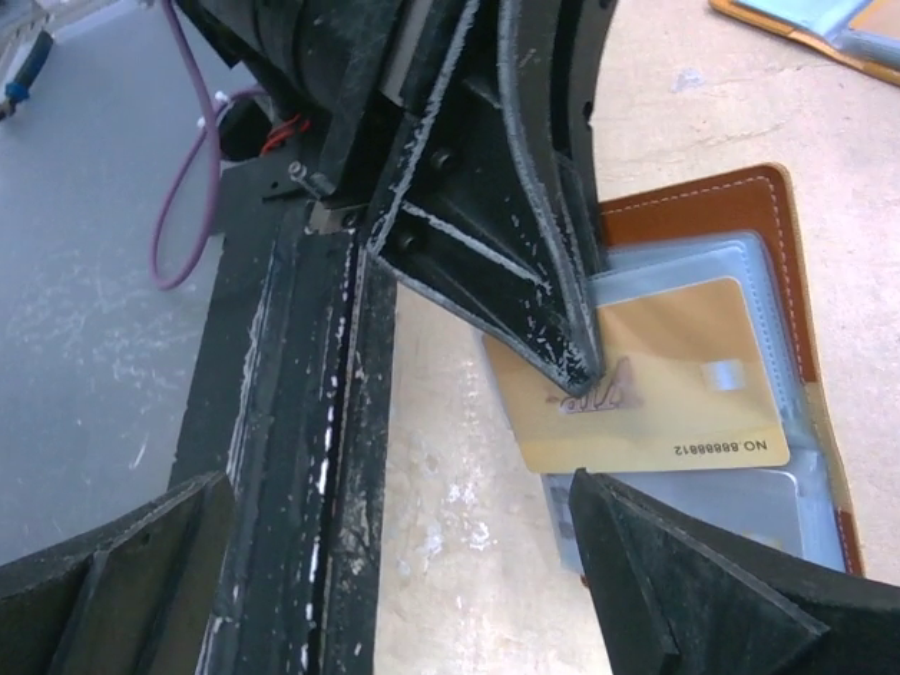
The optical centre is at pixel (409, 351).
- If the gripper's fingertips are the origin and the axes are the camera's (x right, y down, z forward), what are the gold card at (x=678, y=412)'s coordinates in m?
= (0.080, -0.018, 0.033)
